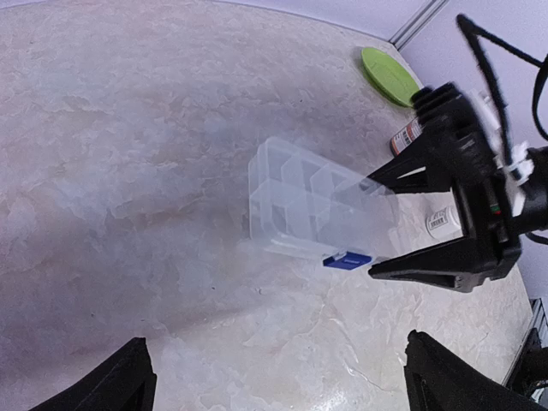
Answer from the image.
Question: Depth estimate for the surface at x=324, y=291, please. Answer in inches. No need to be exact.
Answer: About 10 inches

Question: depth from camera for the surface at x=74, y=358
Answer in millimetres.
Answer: About 149 millimetres

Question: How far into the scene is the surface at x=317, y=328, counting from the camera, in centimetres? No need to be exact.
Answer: About 24 centimetres

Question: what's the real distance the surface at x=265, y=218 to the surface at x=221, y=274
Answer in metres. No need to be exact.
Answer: About 0.08 metres

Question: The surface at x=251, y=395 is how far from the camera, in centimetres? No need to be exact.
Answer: About 19 centimetres

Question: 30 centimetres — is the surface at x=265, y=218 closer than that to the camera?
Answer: Yes

